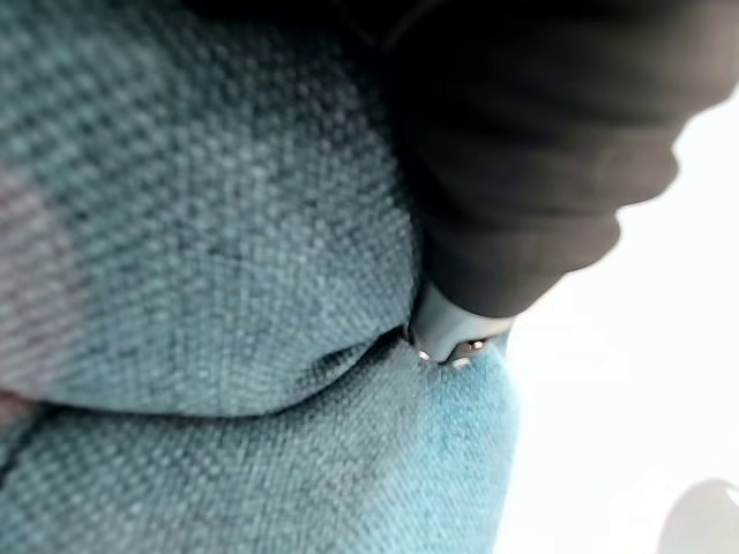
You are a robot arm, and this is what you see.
### What distance is the spot at pixel (208, 442) from the camera at? Give it in centimetres. Answer in a sentence.
From the viewpoint of this photo, the spot at pixel (208, 442) is 6.1 centimetres away.

### Quick one: depth of the spot at pixel (433, 360)? Give it in centimetres. Answer in a sentence.
In this image, the depth of the spot at pixel (433, 360) is roughly 9.2 centimetres.

### Compute the depth of the spot at pixel (458, 534) in camera coordinates. Give it in centimetres. Answer in a sentence.
The distance between the lens and the spot at pixel (458, 534) is 8.6 centimetres.

